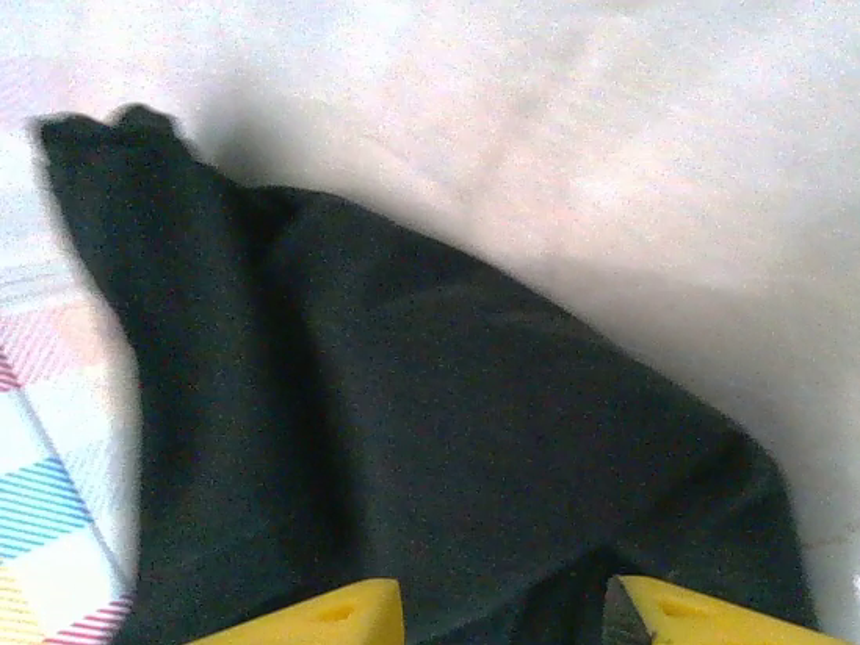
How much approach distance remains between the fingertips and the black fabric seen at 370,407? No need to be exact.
0.07 m.
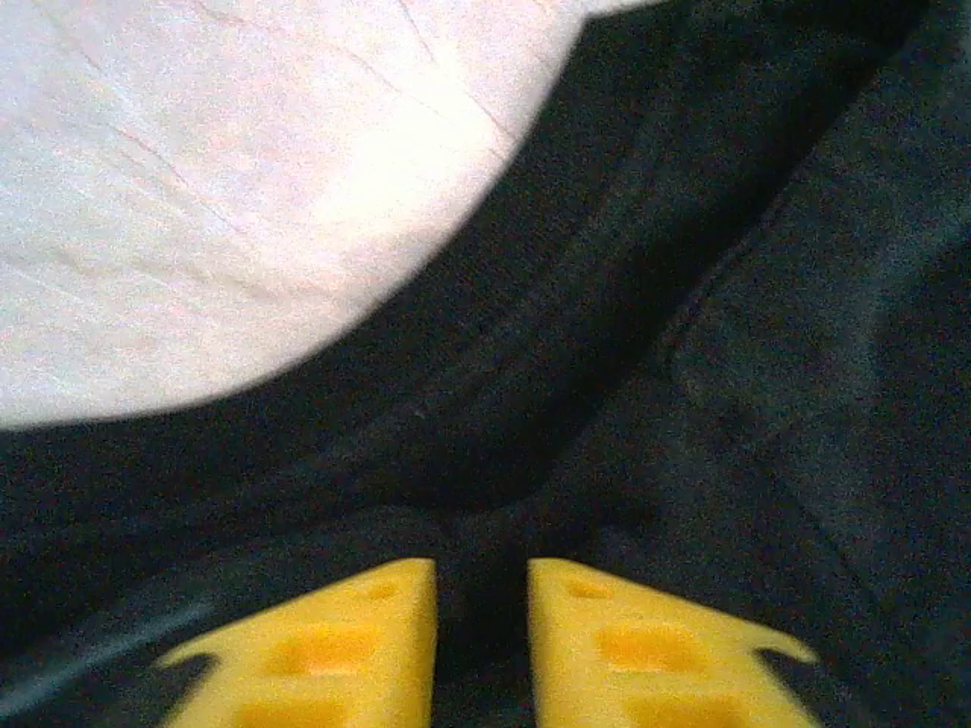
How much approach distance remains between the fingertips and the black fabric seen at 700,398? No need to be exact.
0.04 m.
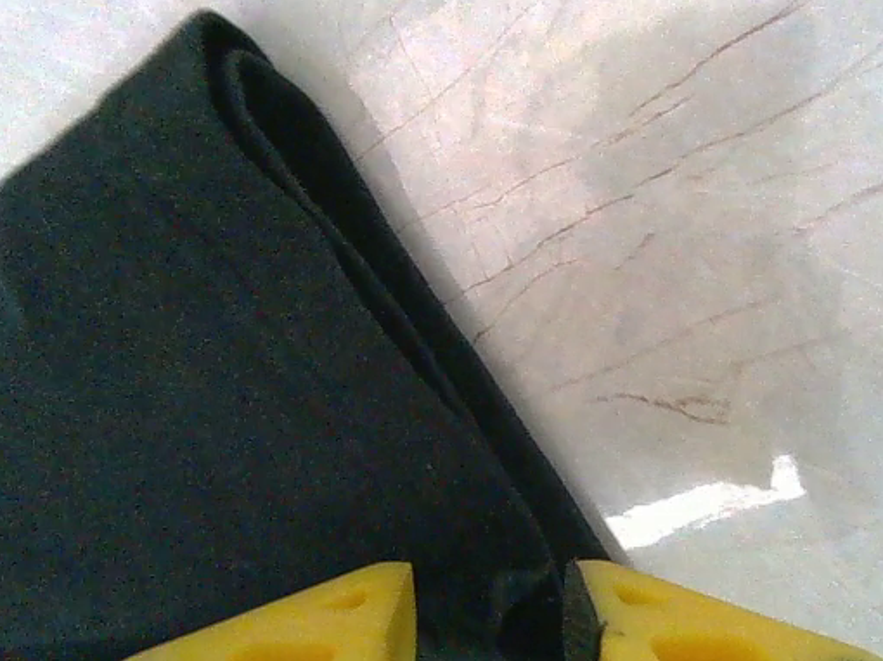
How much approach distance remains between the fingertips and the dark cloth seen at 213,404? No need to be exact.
0.04 m.
